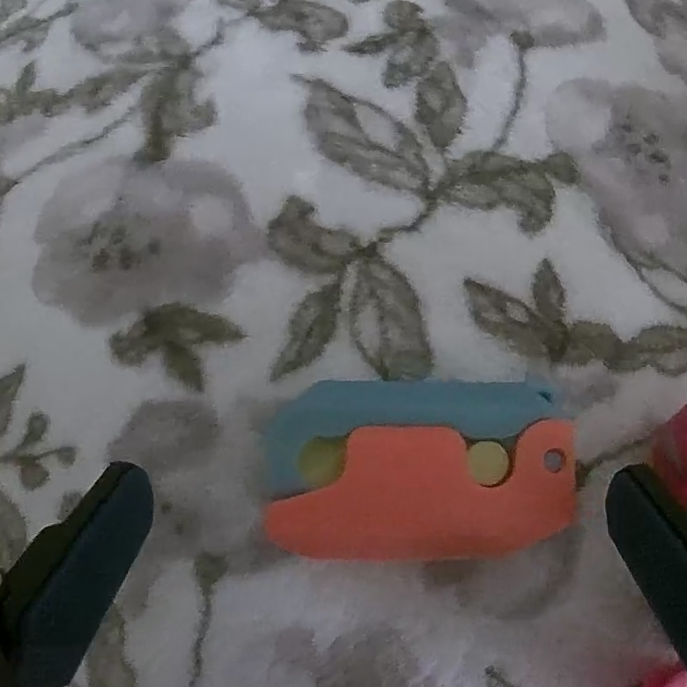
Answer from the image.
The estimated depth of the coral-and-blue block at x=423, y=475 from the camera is 0.114 meters.
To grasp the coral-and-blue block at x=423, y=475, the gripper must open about 0.042 meters.
